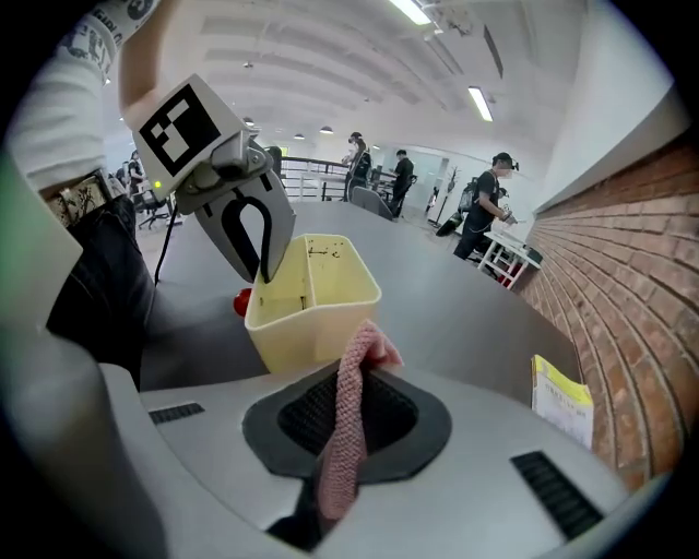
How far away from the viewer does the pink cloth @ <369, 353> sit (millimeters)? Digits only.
94
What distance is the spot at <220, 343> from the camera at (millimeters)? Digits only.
160
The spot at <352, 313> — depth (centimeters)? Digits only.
12.1
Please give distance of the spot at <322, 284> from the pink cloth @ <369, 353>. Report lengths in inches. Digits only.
5.7
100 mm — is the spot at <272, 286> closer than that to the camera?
no
